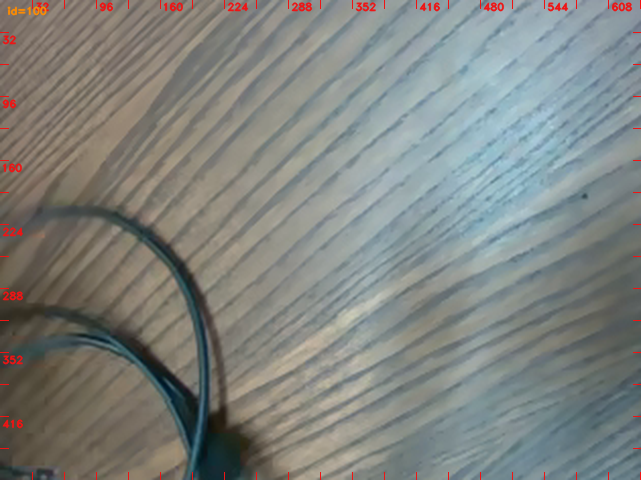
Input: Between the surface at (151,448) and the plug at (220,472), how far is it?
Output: 0.034 m
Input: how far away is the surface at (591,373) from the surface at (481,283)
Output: 0.049 m
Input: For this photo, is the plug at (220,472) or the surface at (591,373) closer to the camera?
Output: The surface at (591,373)
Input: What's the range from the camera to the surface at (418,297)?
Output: 0.241 m
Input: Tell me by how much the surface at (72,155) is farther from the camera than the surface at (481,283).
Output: 0.059 m
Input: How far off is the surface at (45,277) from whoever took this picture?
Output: 0.300 m
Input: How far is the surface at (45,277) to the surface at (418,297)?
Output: 0.168 m
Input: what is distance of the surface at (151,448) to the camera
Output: 0.285 m
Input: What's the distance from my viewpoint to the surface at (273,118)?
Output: 0.258 m
